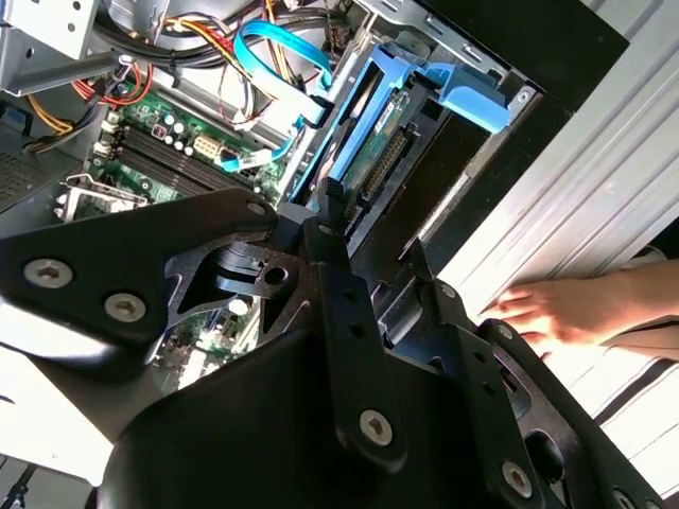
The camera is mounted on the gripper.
Operator: Tell me the distance between the camera and the surface at [232, 238].
1) 3.9 inches
2) 2.3 inches
3) 6.7 inches
Robot: 1) 3.9 inches
Operator: Using depth, how far is the surface at [295, 67] from the disk seen at [366, 138]?
1) 5.6 inches
2) 8.3 inches
3) 12.2 inches
4) 18.0 inches
Robot: 2) 8.3 inches
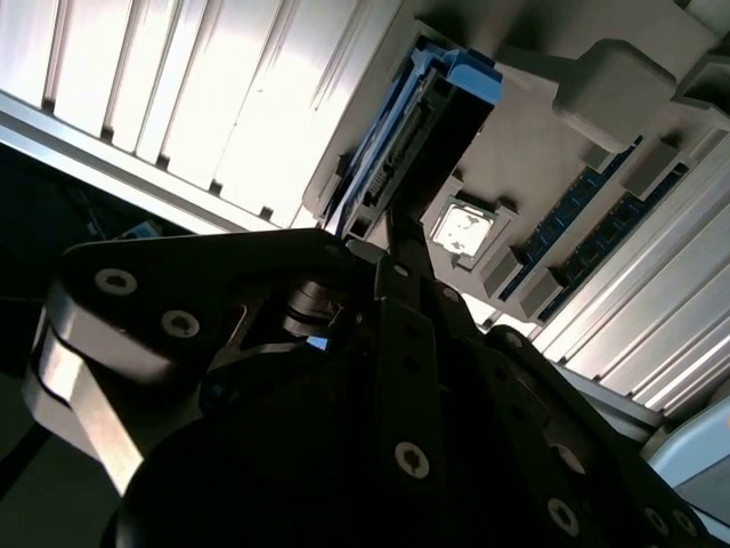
Operator: Tell me the distance between the camera and the surface at [446, 86].
1) 3.0 inches
2) 1.7 inches
3) 0.9 inches
4) 5.5 inches
Robot: 4) 5.5 inches
Operator: Using depth, how far is the surface at [209, 395] from the surface at [446, 86]?
1) 4.5 inches
2) 2.3 inches
Robot: 1) 4.5 inches
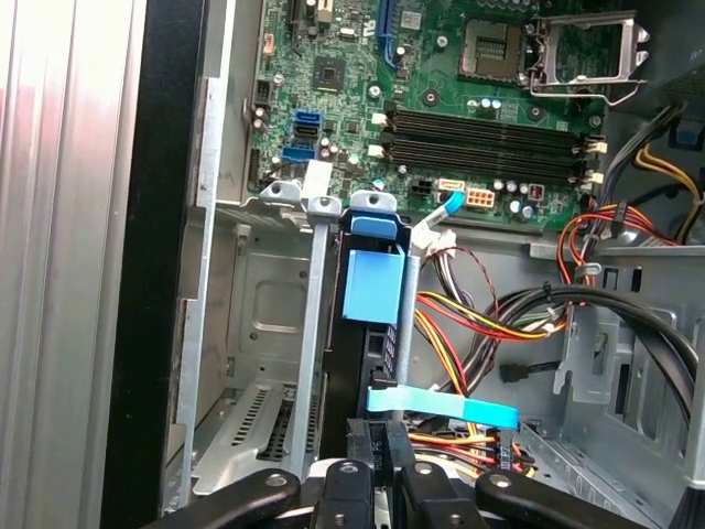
Operator: Tell me the distance between the camera and the disk seen at [372, 290].
1) 6.4 inches
2) 12.1 inches
Robot: 1) 6.4 inches
Operator: Using depth, how far is the surface at [576, 86] from the disk seen at [372, 290]?
1) 9.4 inches
2) 5.4 inches
3) 3.1 inches
4) 16.4 inches
Robot: 1) 9.4 inches
